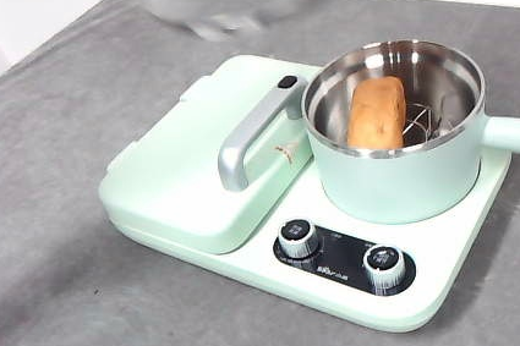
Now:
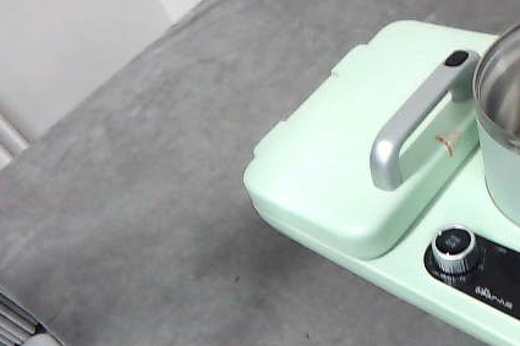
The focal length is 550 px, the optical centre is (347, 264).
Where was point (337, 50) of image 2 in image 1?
[185, 84]
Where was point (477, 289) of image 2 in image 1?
[319, 268]
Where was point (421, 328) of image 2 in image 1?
[277, 313]
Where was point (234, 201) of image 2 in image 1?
[89, 221]
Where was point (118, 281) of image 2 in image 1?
out of view
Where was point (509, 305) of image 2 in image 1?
[345, 277]
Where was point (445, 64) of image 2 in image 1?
[278, 86]
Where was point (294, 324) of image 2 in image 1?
[158, 325]
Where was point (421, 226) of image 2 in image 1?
[269, 223]
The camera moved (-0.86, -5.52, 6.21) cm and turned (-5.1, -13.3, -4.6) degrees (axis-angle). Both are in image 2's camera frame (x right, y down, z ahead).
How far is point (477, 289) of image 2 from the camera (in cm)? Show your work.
In image 1: (319, 268)
Lens distortion: small
Corrected for the turn = (319, 268) rotated by (5.1, 13.3, 4.6) degrees = (450, 221)
Disparity in y = 221 - 289 = -68 px
Pixels from centre = 221 - 264 = -43 px
Depth = (focal length * move down - pixels from centre * move ahead) / disparity = (550 * (-5.52) - (-43) * 6.21) / (-68) = (-3036 - (-267.03)) / (-68) = -2768.97 / (-68) = 40.7 cm
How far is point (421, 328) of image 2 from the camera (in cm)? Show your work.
In image 1: (277, 313)
Lens distortion: small
Corrected for the turn = (277, 313) rotated by (5.1, 13.3, 4.6) degrees = (404, 263)
Disparity in y = 263 - 328 = -65 px
Pixels from centre = 263 - 264 = -1 px
Depth = (focal length * move down - pixels from centre * move ahead) / disparity = (550 * (-5.52) - (-1) * 6.21) / (-65) = (-3036 - (-6.21)) / (-65) = -3029.79 / (-65) = 46.6 cm
